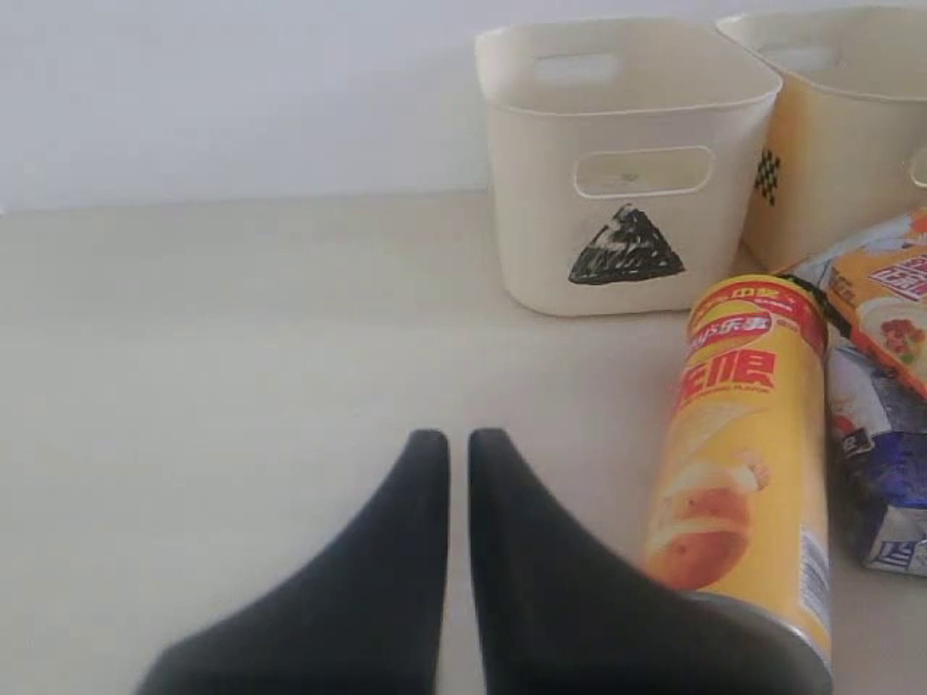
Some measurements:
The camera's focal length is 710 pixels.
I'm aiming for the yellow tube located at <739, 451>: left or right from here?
right
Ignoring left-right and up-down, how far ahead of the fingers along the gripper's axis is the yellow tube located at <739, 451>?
13.5 cm
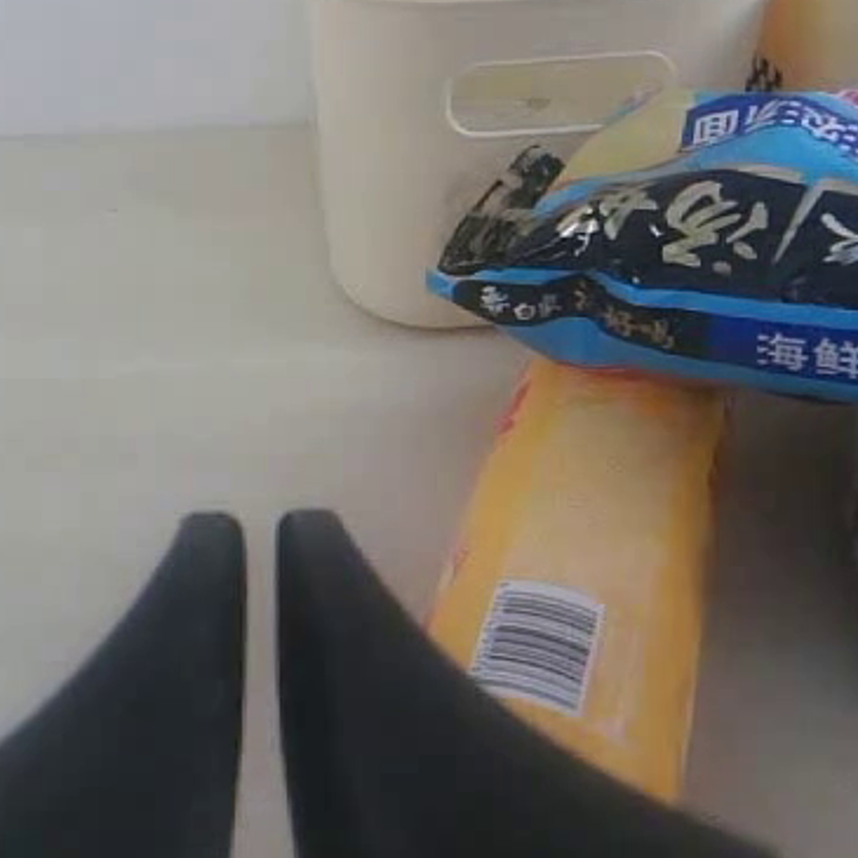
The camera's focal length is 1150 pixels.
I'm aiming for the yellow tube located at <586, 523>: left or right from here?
right
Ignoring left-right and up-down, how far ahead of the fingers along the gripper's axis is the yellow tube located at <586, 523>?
14.5 cm
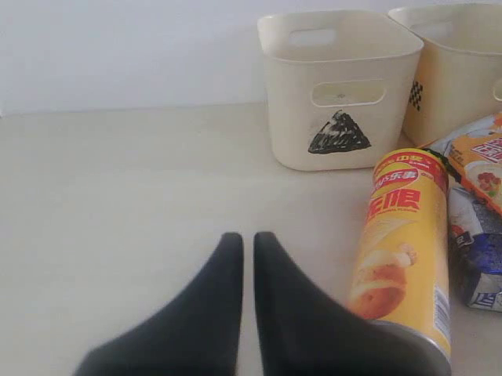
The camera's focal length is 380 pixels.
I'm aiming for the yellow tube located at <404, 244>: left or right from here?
right
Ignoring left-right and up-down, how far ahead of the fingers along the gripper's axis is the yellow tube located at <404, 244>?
13.4 cm
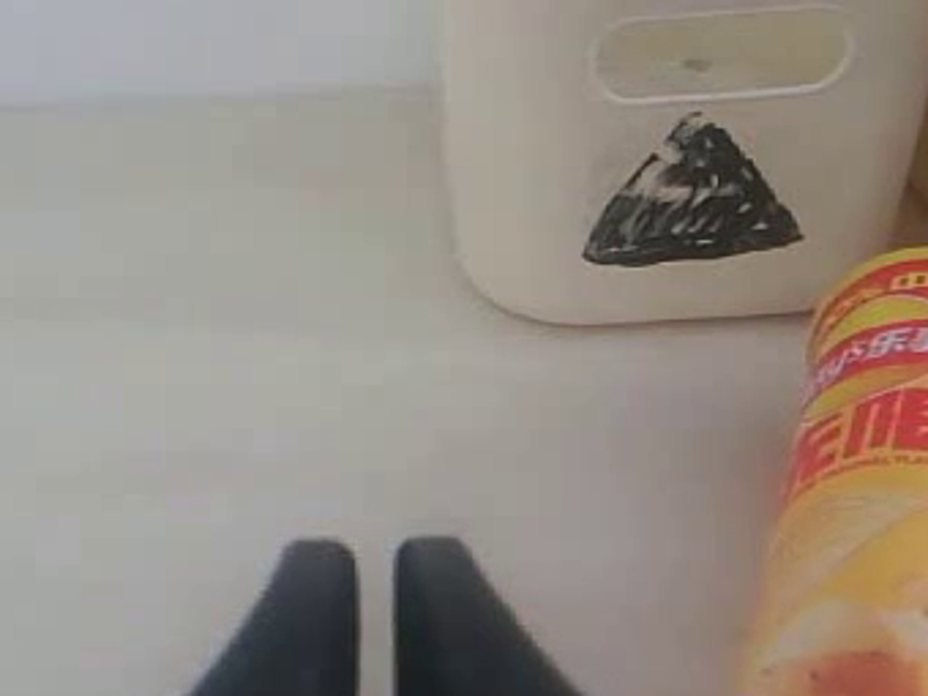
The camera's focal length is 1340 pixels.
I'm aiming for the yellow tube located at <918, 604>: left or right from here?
right
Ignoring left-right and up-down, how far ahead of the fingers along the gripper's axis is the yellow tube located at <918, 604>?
12.9 cm
